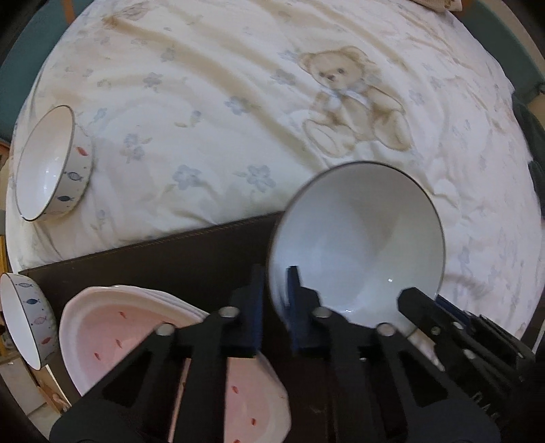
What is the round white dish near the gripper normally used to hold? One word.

Food

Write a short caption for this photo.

A black robotic gripper reaches toward white and pink dishes beside a patterned cloth.

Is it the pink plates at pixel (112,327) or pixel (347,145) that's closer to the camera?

the pink plates at pixel (112,327)

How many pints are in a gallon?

Eight pints

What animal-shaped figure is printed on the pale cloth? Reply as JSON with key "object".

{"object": "teddy bear"}

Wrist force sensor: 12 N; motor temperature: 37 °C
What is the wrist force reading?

The wrist force sensor reads 12 N.

